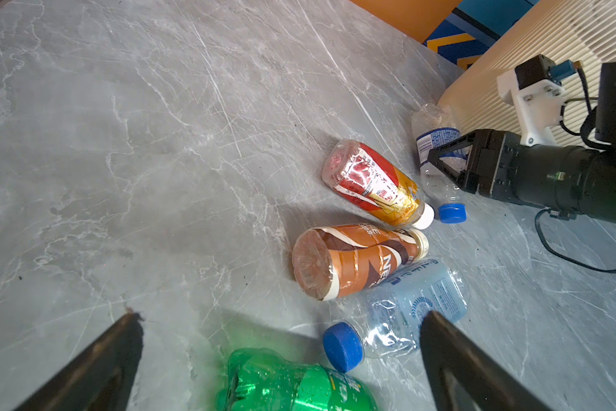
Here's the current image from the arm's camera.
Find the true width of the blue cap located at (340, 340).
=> Approximately 32 millimetres.
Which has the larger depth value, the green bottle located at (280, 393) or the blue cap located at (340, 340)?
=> The blue cap is deeper.
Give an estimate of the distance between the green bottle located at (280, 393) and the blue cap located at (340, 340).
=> Best guess: 67 millimetres.
